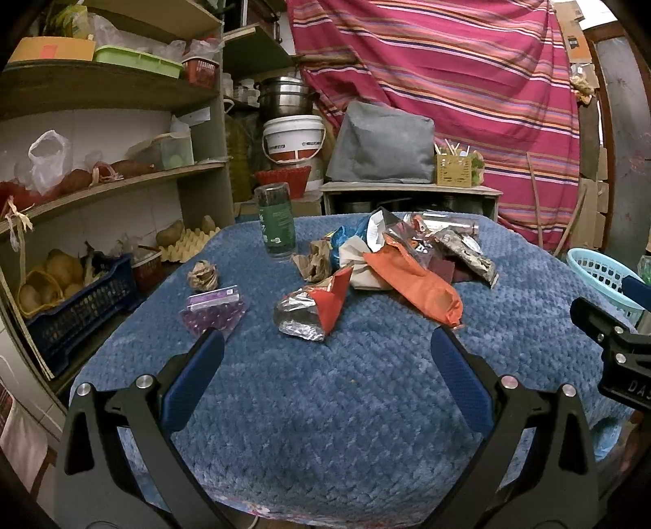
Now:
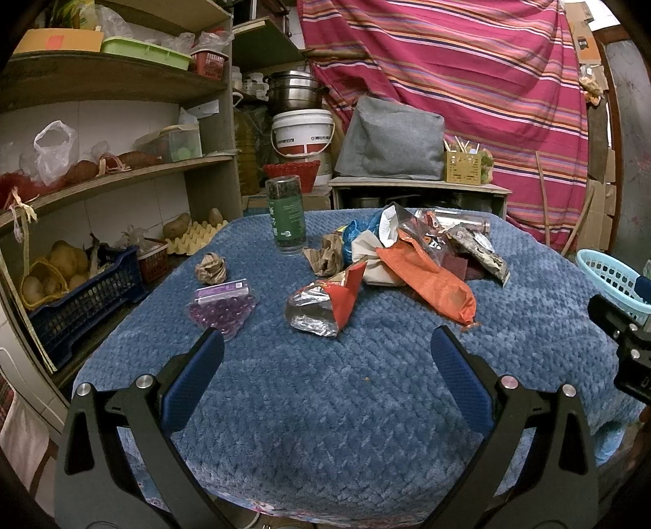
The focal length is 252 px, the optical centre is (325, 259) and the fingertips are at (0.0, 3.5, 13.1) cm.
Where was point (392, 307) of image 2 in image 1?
[379, 311]
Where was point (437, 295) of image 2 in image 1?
[423, 298]
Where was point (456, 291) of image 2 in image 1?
[442, 293]
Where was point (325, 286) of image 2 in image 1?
[311, 292]
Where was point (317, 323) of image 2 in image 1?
[305, 327]
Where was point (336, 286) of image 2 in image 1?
[323, 291]
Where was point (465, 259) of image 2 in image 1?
[452, 261]
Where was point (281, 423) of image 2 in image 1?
[270, 425]
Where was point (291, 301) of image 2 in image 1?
[279, 306]
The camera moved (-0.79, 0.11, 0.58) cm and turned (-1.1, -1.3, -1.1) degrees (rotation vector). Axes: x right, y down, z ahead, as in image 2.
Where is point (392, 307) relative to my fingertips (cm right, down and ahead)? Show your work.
In image 1: (379, 311)
Lens distortion: small
With the camera's turn undone = (379, 311) rotated by (1.1, 1.3, 1.1) degrees = (384, 307)
Disparity in x = 384 - 392 = -8 px, too small to triangulate
Estimated depth ≈ 26.0 cm
Right of the camera ≈ 7.2 cm
Down from the camera ≈ 5.2 cm
From the fingertips = (right, down, depth) - fingertips = (7.2, 5.2, 26.0) - (0.0, 3.5, 13.1) = (7.2, 1.7, 12.9) cm
If I closed now, would that point be between the fingertips? no
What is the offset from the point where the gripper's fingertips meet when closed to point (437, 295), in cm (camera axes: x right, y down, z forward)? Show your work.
In image 1: (423, 298)
Lens distortion: small
With the camera's turn undone = (423, 298) rotated by (1.1, 1.3, 1.1) degrees = (429, 295)
Disparity in x = 429 - 437 = -8 px, too small to triangulate
Estimated depth ≈ 24.1 cm
Right of the camera ≈ 11.6 cm
Down from the camera ≈ 3.8 cm
From the fingertips = (right, down, depth) - fingertips = (11.6, 3.8, 24.1) - (0.0, 3.5, 13.1) = (11.6, 0.3, 11.0) cm
If I closed now, would that point be between the fingertips? no
